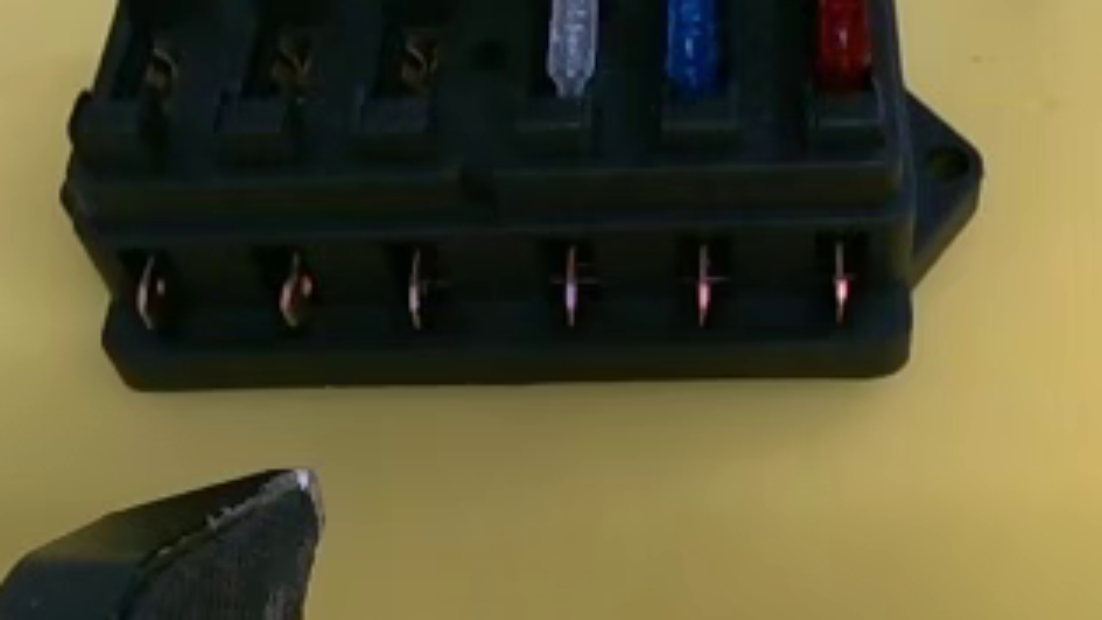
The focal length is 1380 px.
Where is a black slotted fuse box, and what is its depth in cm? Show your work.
Location: (337, 183)
Edges: (71, 169), (977, 157)
Size in pixels = √((977 − 71)² + (169 − 157)²) = 906 px
True size ≈ 10.2 cm
Depth = focal length × true size ÷ size in pixels = 1380 × 10.2 ÷ 906 = 15.5 cm
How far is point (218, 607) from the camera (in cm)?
8.2
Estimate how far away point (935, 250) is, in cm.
16.3
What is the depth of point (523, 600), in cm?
14.7
